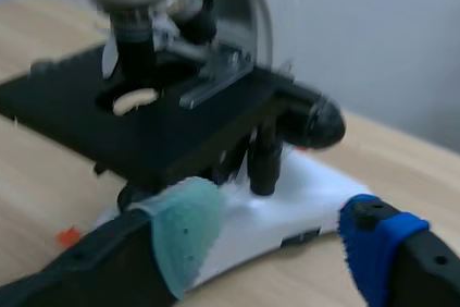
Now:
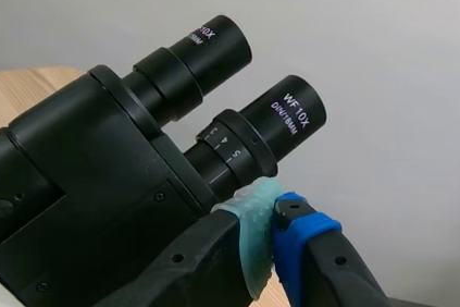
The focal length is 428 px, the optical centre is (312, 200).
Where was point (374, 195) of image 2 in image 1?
[351, 67]
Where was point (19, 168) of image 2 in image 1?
out of view
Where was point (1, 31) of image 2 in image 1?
out of view
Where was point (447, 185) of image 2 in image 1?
[413, 36]
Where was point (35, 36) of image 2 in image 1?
out of view
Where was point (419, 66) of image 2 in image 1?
out of view
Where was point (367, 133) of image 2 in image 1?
[328, 5]
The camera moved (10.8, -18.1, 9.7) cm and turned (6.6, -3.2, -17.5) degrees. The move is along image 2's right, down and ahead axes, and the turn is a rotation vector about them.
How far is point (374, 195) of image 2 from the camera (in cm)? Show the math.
Same point in image 1: (351, 67)
Lens distortion: small
Corrected for the turn = (351, 67) rotated by (-6.6, 3.2, 17.5) degrees = (404, 139)
Shift in y = 139 − 195 = -56 px
Pixels from centre = 139 − 200 = -61 px
Depth = (focal length × move down − pixels from centre × move ahead) / shift = (428 × (-18.1) − (-61) × 9.7) / (-56) = (-7746.8 − (-591.7)) / (-56) = -7155.1 / (-56) = 127.8 cm
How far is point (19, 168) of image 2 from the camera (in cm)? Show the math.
Same point in image 1: out of view, so can't triangulate
Depth by eye ≈ 13.6 cm
